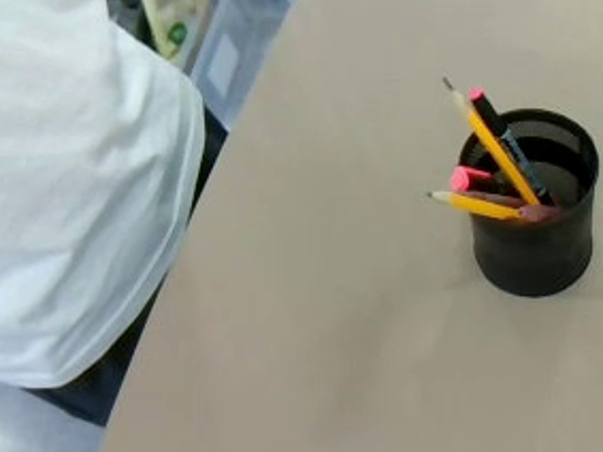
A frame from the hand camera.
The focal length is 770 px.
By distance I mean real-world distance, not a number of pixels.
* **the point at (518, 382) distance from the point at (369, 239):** 15 centimeters.
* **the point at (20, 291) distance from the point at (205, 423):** 22 centimeters.
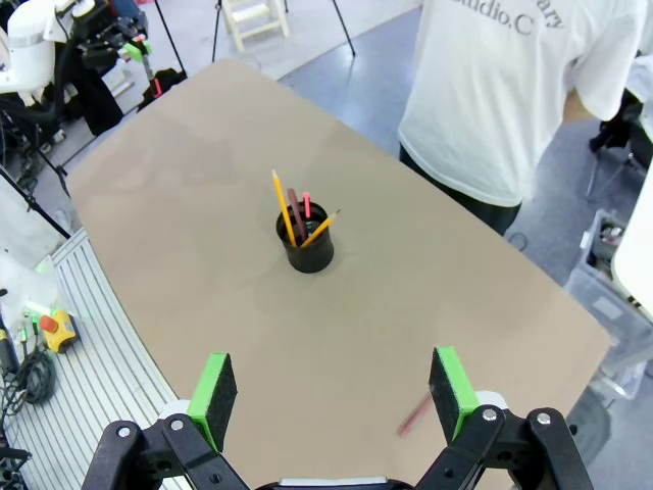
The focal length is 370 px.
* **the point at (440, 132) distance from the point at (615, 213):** 168 centimeters.
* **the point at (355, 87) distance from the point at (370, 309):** 205 centimeters.
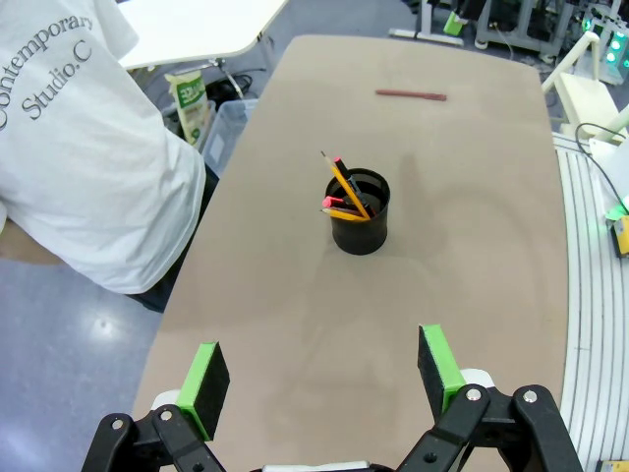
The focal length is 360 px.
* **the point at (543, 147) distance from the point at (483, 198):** 19 centimeters.
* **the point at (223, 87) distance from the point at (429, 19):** 146 centimeters.
